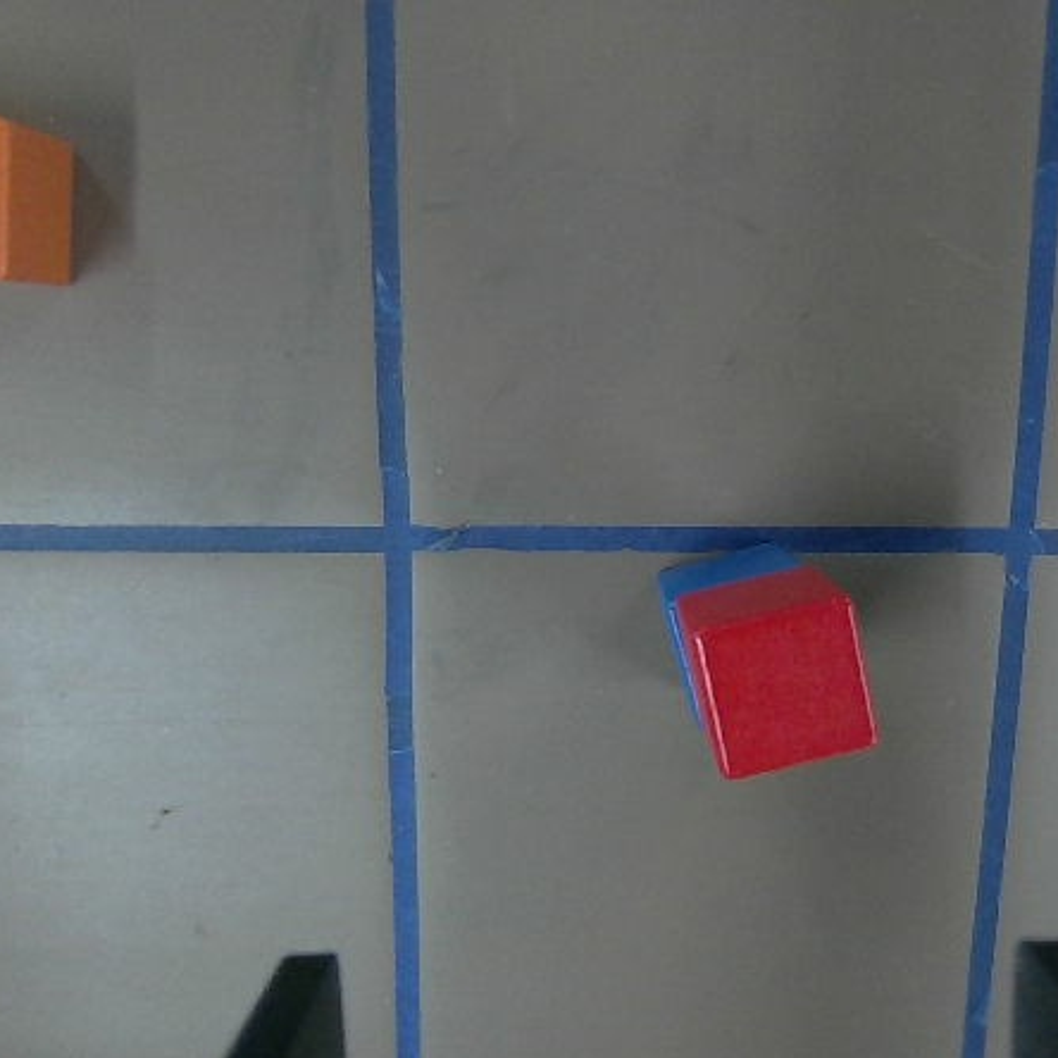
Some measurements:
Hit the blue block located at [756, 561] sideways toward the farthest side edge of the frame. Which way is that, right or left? left
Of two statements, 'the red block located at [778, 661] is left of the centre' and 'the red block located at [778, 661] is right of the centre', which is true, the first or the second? the second
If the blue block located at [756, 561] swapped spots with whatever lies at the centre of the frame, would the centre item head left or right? right
